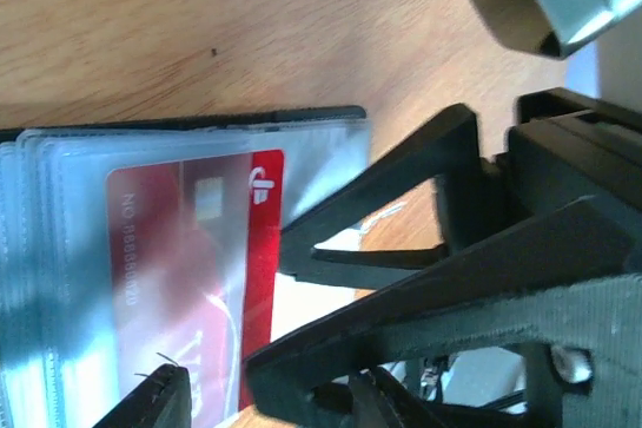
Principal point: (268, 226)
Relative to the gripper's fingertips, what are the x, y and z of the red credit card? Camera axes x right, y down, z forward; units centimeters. [-1.9, -3.4, 2.2]
